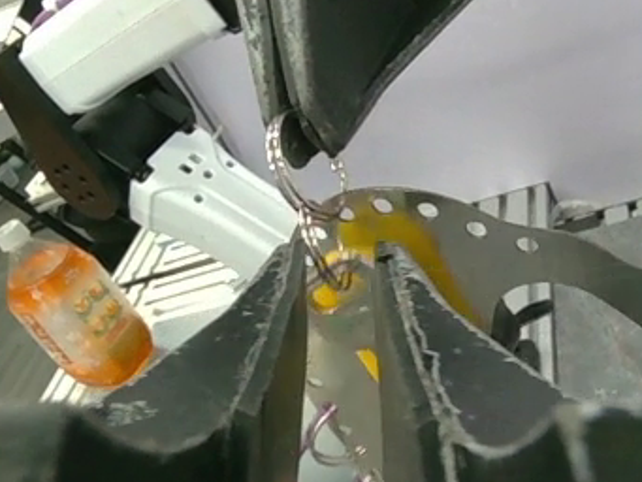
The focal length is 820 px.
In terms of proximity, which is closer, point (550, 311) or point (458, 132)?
point (550, 311)

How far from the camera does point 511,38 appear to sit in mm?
708

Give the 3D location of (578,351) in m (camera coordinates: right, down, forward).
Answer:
(0.196, 0.082, 0.618)

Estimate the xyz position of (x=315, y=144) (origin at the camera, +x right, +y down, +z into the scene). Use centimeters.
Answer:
(-0.1, -1.9, 16.1)

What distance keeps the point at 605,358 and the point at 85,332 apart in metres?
0.499

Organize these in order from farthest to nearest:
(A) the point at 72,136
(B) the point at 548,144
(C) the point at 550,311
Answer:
(B) the point at 548,144, (C) the point at 550,311, (A) the point at 72,136

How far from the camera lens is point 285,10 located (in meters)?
0.163

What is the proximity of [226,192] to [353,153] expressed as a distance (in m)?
0.325

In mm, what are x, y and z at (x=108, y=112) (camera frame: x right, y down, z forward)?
(-134, -82, 516)

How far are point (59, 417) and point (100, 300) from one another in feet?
2.726

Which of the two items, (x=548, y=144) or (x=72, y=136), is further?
(x=548, y=144)

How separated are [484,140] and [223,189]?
347 millimetres

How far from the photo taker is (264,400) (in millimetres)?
81

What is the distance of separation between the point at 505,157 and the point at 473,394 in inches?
28.80

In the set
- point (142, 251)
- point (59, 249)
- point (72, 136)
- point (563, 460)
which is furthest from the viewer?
point (142, 251)

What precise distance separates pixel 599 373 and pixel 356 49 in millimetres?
482

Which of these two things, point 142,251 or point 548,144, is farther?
point 142,251

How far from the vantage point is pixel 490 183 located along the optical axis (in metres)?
0.810

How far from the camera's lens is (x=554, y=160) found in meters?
0.779

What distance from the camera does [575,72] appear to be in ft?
2.349

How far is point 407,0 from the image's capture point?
8.03 inches

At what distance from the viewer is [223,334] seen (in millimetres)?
101

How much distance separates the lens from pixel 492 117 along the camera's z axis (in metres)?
0.764
